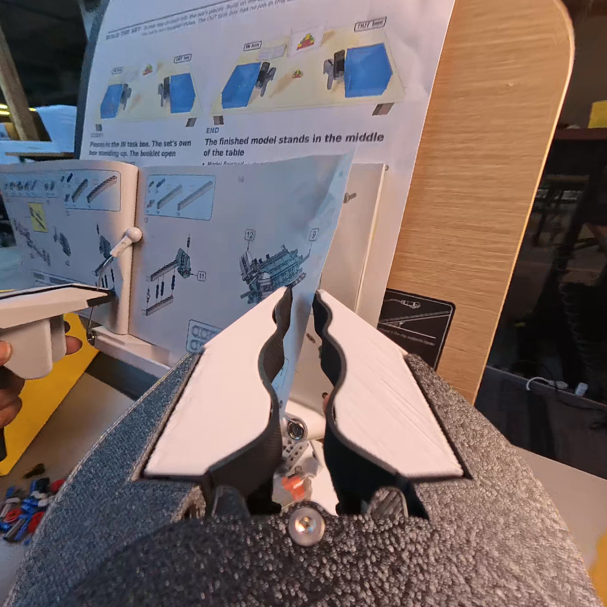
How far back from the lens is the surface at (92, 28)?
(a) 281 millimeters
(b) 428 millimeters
(a) 281 millimeters

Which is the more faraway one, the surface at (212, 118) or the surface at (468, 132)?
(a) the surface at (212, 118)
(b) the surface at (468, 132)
(a) the surface at (212, 118)

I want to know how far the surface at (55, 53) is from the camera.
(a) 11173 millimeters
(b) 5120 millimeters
(b) 5120 millimeters

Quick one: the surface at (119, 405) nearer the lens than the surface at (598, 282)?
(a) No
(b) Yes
(b) Yes

